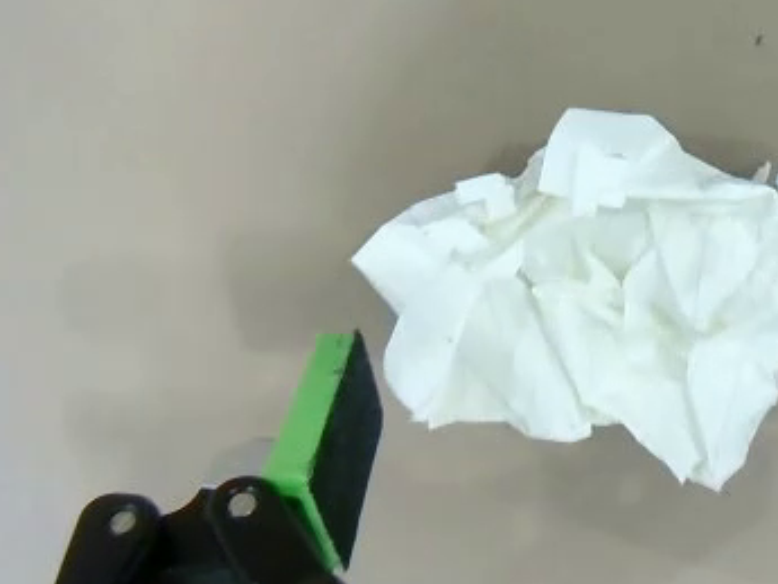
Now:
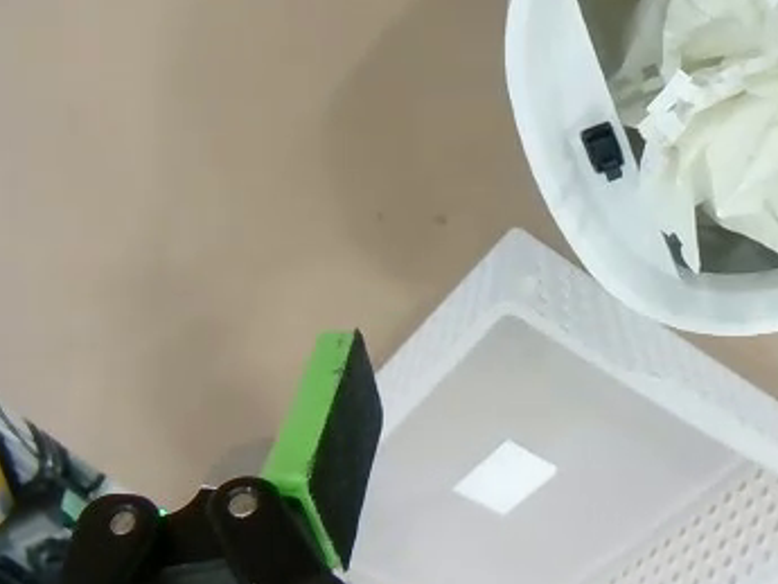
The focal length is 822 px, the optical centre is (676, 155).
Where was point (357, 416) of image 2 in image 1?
on the gripper
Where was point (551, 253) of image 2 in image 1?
out of view
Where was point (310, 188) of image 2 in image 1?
out of view
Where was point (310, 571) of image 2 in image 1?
on the gripper
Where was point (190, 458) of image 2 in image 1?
out of view
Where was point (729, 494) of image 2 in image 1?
out of view
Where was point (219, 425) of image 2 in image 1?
out of view
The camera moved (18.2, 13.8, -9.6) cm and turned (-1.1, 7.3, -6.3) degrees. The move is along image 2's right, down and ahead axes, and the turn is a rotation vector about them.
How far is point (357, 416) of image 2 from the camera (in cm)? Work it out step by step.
Same point in image 1: it moves with the camera, so can't triangulate
Estimated depth ≈ 12.5 cm
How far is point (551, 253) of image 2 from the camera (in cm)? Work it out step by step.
Same point in image 1: out of view, so can't triangulate
Estimated depth ≈ 34.3 cm
